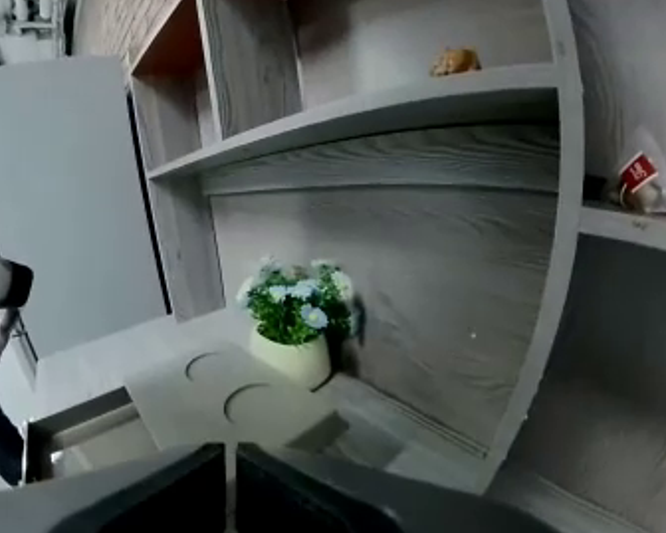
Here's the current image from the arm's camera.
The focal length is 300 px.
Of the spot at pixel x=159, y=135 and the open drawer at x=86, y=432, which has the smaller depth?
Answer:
The open drawer at x=86, y=432, it seems.
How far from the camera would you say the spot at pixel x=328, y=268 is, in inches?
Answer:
About 17.1 in.
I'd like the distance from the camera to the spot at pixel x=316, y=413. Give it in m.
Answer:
The camera is 0.311 m from the spot at pixel x=316, y=413.
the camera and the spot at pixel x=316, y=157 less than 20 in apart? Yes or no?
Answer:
yes
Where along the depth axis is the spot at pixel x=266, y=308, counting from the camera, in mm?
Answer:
I'd estimate 393 mm.
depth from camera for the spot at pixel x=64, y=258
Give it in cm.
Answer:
It's roughly 66.5 cm from the lens.
